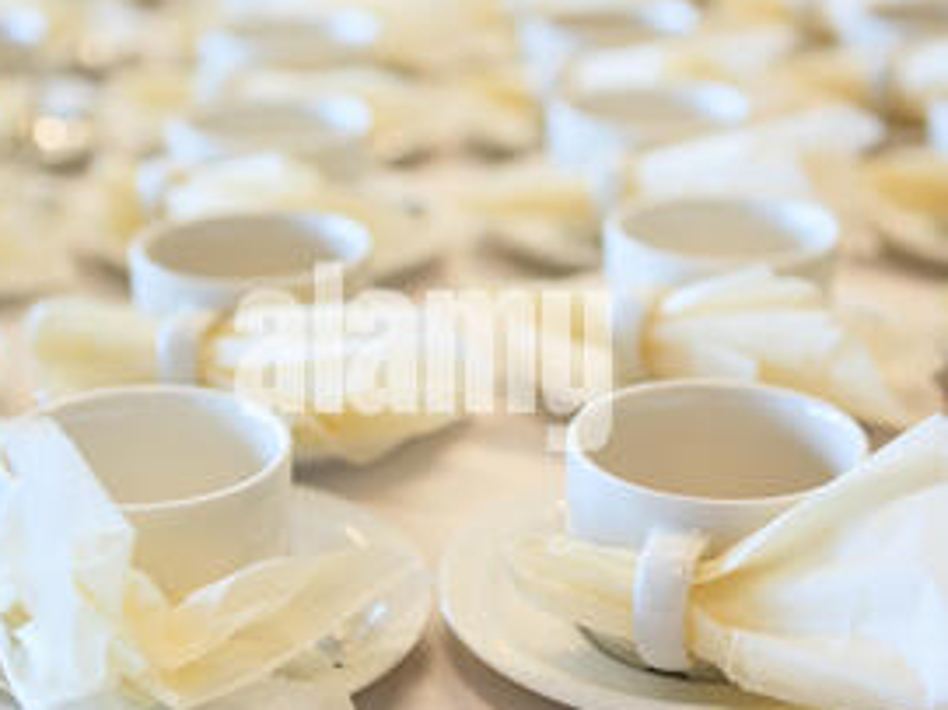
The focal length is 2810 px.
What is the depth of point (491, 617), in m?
0.827
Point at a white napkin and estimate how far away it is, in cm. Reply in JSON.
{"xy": [145, 641], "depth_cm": 76.0}
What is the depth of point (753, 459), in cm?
86.1
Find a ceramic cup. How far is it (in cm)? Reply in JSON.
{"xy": [176, 484], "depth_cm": 86.4}
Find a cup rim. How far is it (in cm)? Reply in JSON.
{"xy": [704, 386], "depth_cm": 85.5}
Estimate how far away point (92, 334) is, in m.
0.969
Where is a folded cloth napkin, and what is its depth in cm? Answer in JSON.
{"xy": [271, 365], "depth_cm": 93.0}
